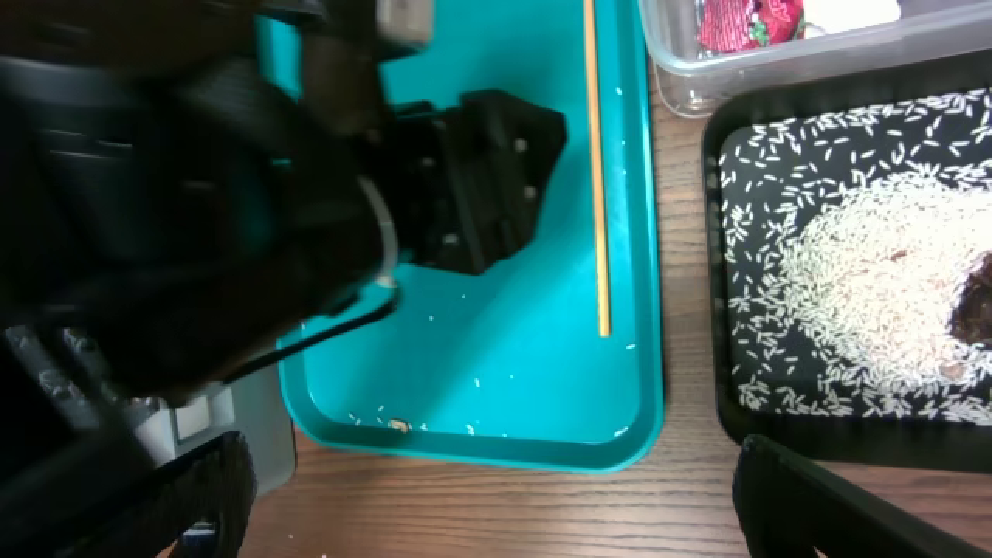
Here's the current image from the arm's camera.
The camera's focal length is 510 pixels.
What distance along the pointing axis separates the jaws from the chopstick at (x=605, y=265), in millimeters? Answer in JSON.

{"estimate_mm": 219}

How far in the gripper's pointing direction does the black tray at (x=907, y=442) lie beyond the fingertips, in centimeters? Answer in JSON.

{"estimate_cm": 13.3}

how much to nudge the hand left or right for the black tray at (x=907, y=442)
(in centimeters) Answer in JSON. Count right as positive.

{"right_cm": 21.8}

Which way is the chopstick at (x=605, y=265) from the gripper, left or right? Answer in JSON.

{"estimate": "right"}

